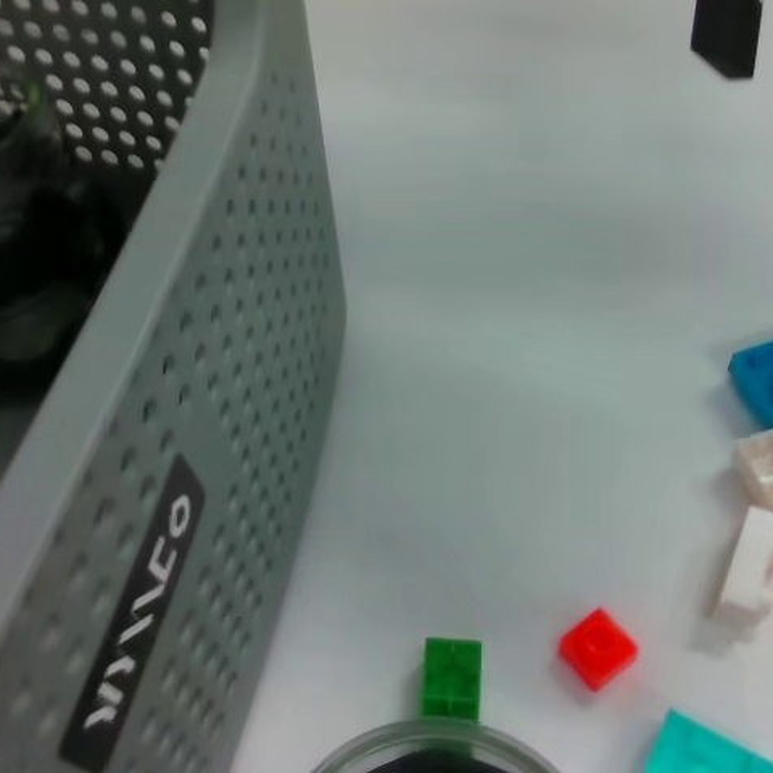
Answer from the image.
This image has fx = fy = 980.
**Question:** Would the green block located at (453, 675) go between two walls 0.03 meters apart? (Y/N)
**Answer:** Y

**Question:** Let me know the depth of the green block located at (453, 675).
**Answer:** From the viewpoint of this photo, the green block located at (453, 675) is 0.264 meters away.

